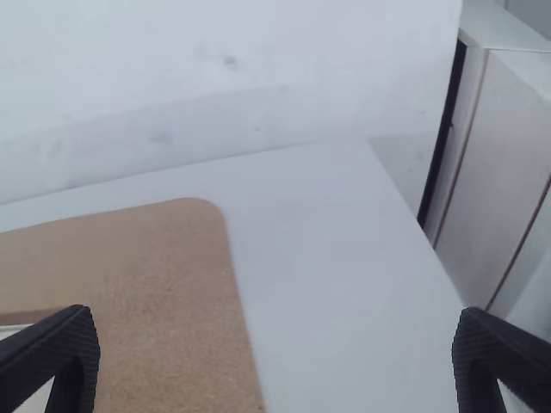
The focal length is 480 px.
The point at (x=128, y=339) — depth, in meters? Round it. 0.36
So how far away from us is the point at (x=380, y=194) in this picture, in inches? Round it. 19
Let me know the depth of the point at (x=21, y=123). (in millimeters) 546
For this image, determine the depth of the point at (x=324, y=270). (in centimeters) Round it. 41
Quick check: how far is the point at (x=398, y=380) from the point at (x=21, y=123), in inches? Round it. 22
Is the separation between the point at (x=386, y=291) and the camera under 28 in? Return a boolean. true
